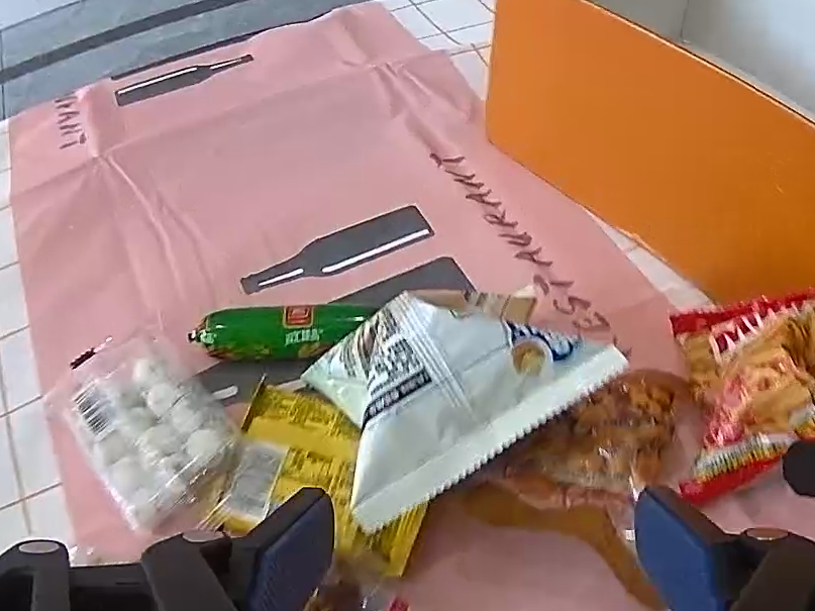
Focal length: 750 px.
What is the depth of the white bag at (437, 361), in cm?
25.7
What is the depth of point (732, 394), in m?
0.287
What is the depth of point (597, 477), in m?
0.279
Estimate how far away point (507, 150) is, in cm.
42.6
